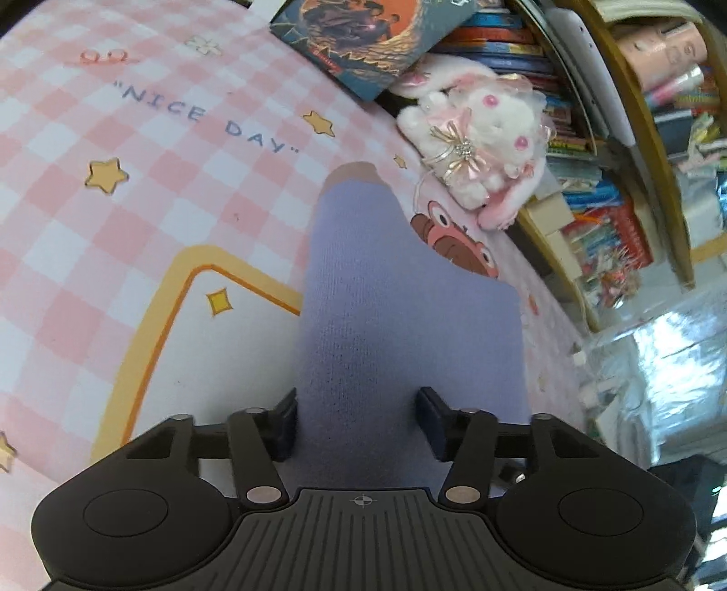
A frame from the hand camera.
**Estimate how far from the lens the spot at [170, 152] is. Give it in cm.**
16.2 cm

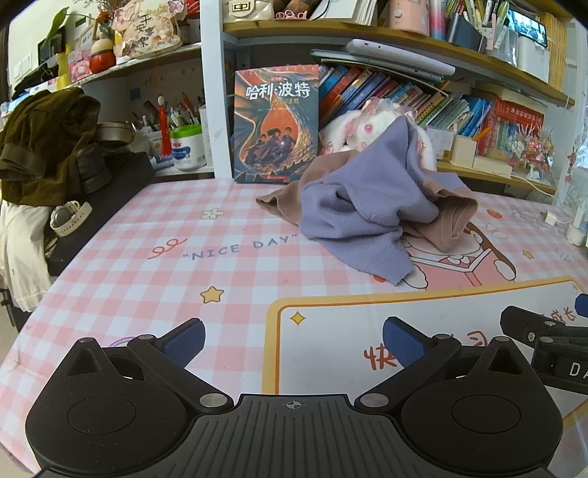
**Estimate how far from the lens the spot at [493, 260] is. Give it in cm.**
32.9 cm

